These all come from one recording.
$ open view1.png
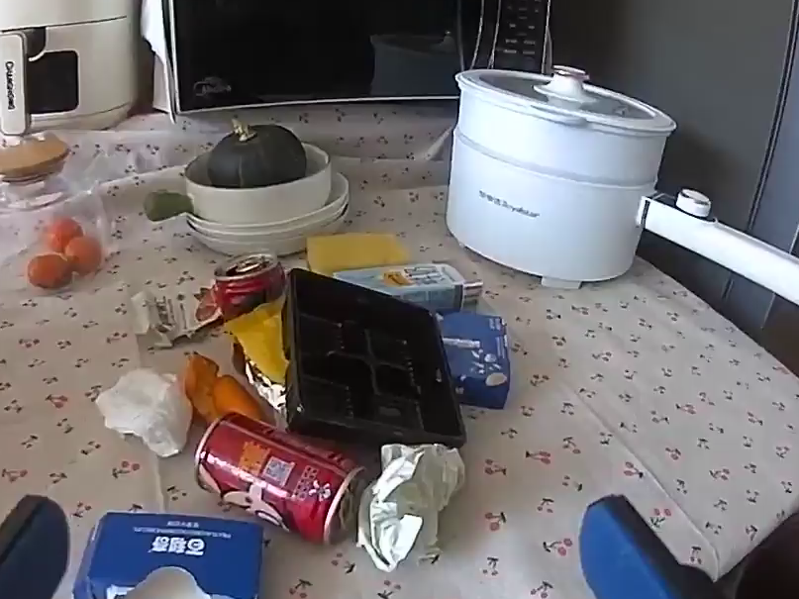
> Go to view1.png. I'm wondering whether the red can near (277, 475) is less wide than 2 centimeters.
no
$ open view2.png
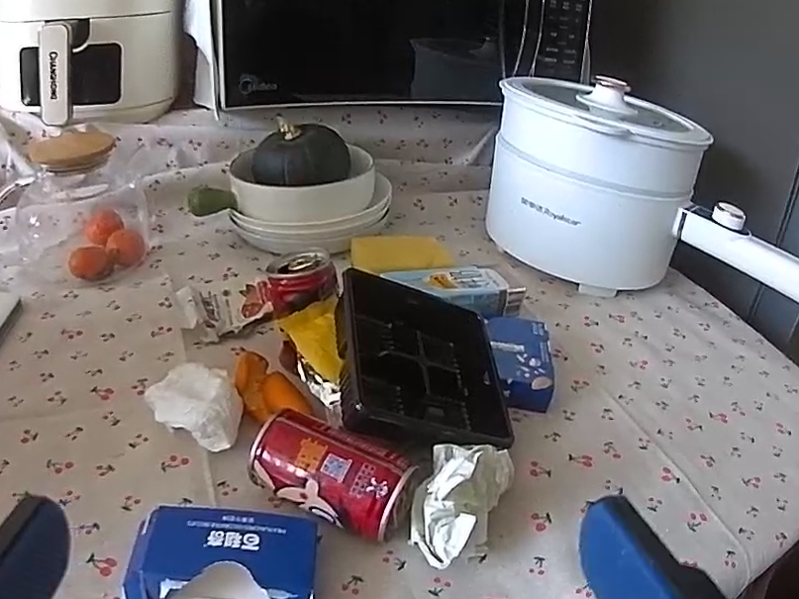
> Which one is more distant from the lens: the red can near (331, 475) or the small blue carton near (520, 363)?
the small blue carton
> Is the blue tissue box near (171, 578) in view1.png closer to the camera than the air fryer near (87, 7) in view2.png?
yes
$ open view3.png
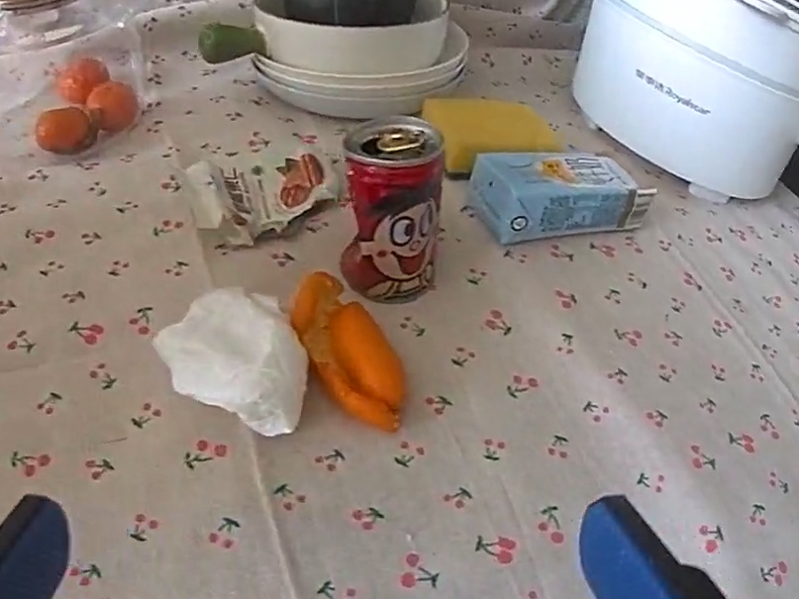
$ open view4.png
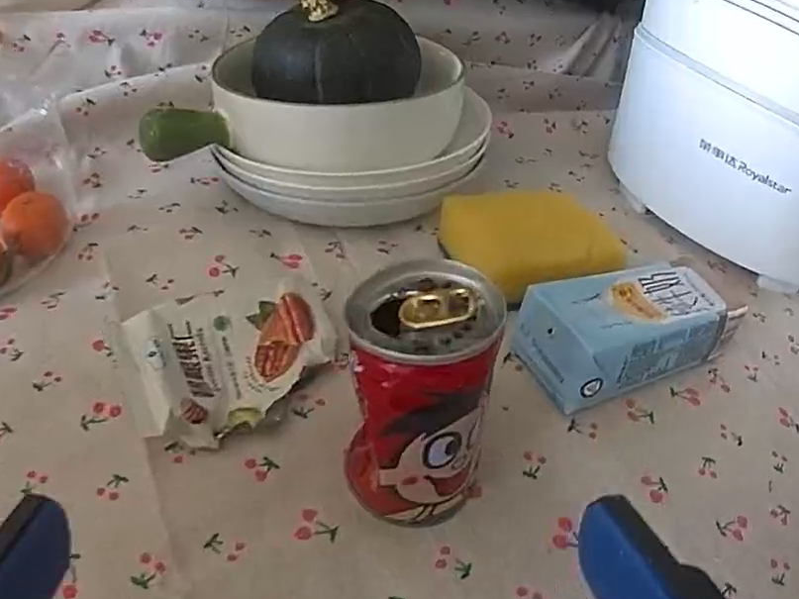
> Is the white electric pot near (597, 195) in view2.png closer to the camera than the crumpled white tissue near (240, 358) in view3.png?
no
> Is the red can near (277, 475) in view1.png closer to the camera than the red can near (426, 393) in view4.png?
no
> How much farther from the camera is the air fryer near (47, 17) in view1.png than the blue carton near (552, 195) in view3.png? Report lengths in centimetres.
24.9 centimeters
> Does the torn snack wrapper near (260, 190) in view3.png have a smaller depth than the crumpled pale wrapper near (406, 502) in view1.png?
no
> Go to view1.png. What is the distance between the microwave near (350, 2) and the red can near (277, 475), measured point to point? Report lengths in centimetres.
around 51.4 centimeters
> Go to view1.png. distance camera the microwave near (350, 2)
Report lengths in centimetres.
around 59.0 centimeters
